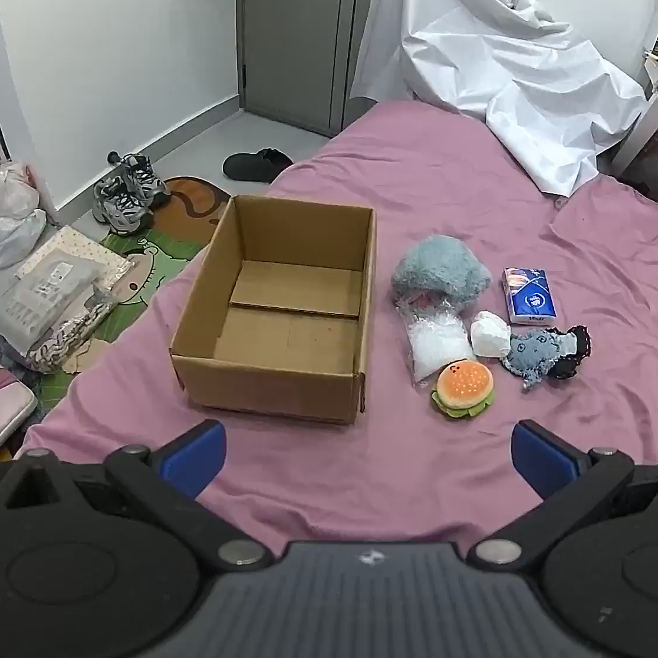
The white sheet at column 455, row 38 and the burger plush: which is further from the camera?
white sheet
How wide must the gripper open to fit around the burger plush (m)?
0.054
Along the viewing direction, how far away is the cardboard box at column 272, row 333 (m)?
0.437
